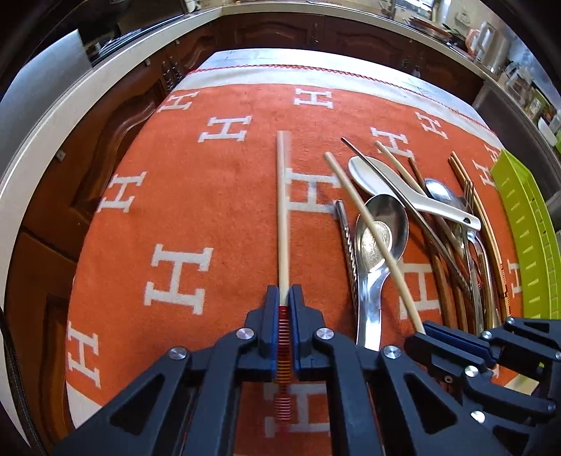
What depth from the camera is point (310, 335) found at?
8.1cm

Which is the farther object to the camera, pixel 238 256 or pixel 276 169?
pixel 276 169

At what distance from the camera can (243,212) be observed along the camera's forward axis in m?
0.15

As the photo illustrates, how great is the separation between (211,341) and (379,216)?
140 mm

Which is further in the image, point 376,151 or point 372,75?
point 372,75

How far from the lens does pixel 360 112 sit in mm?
212

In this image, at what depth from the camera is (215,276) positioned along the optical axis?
13.2 cm

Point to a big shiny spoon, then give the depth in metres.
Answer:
[380, 232], 0.138 metres

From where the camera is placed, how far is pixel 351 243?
139mm

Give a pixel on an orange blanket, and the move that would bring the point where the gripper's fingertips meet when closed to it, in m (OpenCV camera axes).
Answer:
(217,225), offset (-0.043, -0.044, 0.017)

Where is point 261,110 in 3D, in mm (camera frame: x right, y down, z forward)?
(-20, -138, 204)

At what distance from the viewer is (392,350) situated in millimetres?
65

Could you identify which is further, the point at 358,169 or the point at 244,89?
the point at 244,89

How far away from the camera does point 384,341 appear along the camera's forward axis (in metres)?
0.12

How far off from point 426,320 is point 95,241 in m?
0.26

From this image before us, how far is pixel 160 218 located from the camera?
0.488 ft

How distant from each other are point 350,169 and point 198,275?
13.6 cm

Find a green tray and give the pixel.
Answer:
[529,239]

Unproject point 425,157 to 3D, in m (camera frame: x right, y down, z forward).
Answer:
(0.162, -0.089, 0.187)

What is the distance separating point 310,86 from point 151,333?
0.32m
